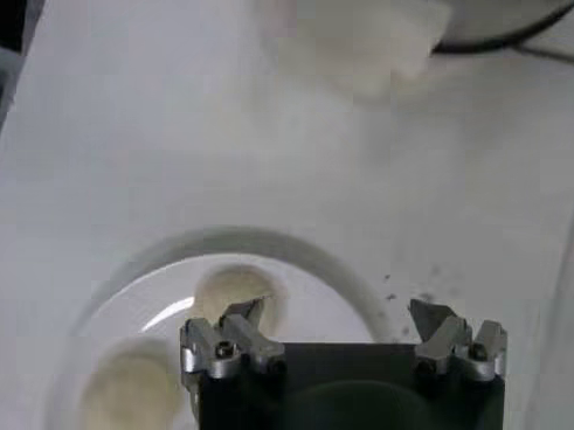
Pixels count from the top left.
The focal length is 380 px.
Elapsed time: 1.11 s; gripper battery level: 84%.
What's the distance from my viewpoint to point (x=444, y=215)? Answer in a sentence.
Point (x=444, y=215) sits about 404 millimetres away.

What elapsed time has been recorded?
The recorded elapsed time is 1.11 s.

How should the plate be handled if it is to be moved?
It should be gripped securely by the rim and kept level so that nothing on it slides off.

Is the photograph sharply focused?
No, the photograph is rather blurry and lacks fine detail.

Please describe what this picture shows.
The picture shows a dark gripper with metallic jaws above a white surface, where a white plate holds pale, rounded items, with small dark specks to the right of the plate and a blurred pale object near the top.

